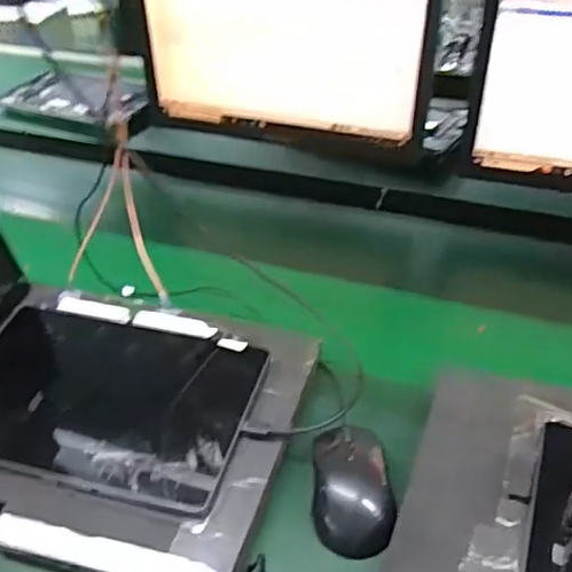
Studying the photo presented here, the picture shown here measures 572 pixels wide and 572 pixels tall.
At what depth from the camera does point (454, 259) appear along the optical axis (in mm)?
839

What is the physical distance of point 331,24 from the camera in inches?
29.97

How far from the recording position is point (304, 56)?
0.790 m

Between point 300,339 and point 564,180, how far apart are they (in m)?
0.379

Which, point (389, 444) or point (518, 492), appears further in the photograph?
point (389, 444)

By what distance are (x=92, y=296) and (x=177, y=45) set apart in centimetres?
35.4

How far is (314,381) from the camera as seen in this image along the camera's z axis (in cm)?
57.6

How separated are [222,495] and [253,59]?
1.795 feet

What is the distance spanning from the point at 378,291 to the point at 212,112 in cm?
31.6

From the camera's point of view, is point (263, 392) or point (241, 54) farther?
point (241, 54)

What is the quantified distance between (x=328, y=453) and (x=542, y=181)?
1.474 feet

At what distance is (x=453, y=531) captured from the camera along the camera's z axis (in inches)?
17.32

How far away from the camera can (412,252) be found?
860mm

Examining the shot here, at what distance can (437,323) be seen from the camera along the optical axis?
0.842m

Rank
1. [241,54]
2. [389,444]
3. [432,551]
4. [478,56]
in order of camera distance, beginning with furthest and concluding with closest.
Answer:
[241,54], [478,56], [389,444], [432,551]

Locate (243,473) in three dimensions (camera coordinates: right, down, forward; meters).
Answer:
(-0.032, 0.145, 0.482)

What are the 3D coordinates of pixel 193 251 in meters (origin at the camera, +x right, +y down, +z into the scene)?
(-0.119, -0.042, 0.836)

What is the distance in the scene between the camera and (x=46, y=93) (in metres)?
1.133

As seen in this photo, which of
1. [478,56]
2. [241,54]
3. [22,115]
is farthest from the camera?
[22,115]

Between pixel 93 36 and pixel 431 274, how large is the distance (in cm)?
99.5

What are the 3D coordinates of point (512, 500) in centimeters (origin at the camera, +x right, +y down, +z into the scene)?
(16.6, 15.7, 45.4)

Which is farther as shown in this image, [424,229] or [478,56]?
[424,229]

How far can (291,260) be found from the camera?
2.926ft
